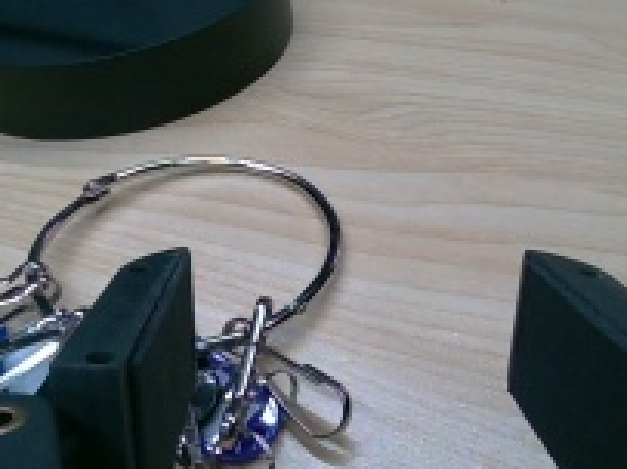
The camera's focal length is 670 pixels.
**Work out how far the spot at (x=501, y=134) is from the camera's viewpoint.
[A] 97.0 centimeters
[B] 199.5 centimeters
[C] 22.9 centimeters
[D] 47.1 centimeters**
[C]

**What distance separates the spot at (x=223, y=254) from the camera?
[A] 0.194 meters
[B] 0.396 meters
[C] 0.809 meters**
[A]

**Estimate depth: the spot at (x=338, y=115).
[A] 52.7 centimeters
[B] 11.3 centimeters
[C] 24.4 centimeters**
[C]

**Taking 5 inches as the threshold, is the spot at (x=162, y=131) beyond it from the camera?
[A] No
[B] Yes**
[B]

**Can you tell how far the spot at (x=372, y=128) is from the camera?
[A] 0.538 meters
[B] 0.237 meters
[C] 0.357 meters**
[B]

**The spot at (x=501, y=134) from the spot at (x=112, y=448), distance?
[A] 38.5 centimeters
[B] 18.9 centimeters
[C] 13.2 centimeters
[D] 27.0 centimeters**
[B]

